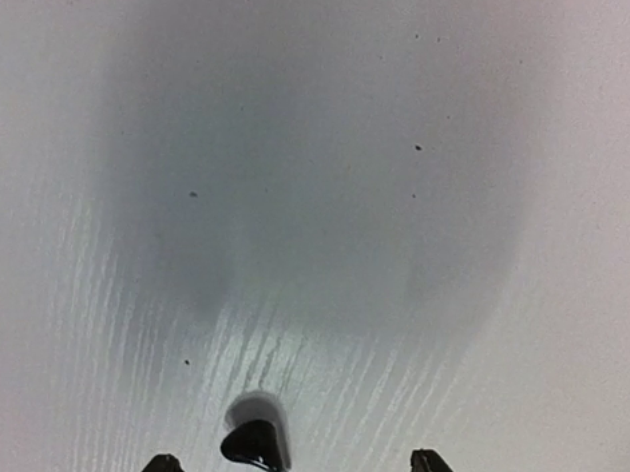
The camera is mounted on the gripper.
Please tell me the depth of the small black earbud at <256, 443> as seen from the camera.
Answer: I'd say 12.8 centimetres.
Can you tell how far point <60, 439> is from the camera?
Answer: It's 13.4 centimetres away.
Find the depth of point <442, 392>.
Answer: Looks like 13.5 centimetres.
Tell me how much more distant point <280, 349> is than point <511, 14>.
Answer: I'd say 2.3 centimetres.
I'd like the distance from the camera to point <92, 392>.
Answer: The depth is 12.9 centimetres.
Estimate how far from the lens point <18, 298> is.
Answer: Close to 11.8 centimetres.
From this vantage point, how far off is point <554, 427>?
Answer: Roughly 14.4 centimetres from the viewpoint.
